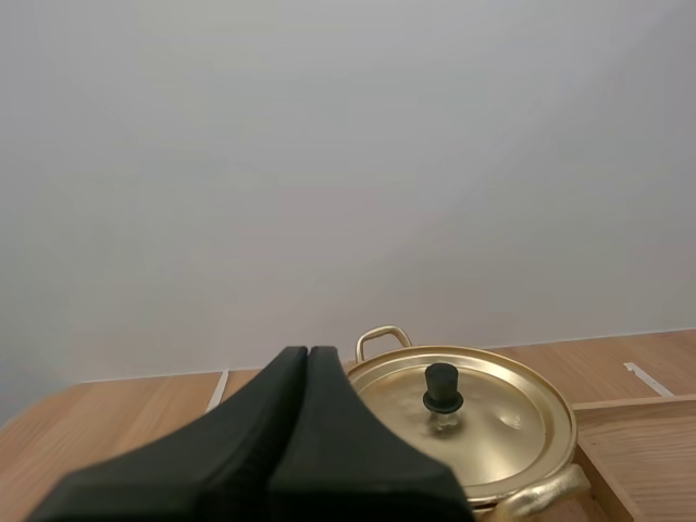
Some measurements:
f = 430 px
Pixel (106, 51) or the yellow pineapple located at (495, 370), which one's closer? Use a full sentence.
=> There isn't a yellow pineapple in this view.
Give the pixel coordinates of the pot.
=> (462, 418)
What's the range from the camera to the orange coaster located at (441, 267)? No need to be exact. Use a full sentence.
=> I can't answer that: there isn't an orange coaster in the photo.
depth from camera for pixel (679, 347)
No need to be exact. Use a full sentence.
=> Looking through the camera, pixel (679, 347) is about 48 centimeters away.
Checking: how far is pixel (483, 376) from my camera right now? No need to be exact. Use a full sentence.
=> The range from the camera to pixel (483, 376) is 34 centimeters.
